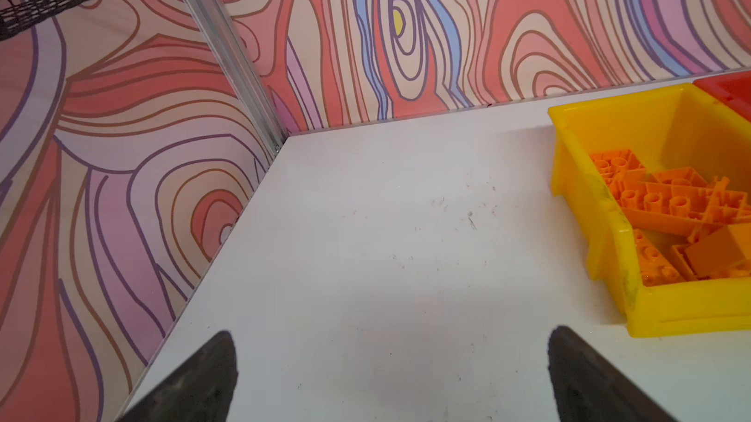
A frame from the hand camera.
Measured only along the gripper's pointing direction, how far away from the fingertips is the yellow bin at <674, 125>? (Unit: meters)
0.209 meters
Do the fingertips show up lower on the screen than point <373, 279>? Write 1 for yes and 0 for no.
1
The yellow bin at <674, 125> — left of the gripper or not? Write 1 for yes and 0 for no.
0
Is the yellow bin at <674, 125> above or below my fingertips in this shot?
above
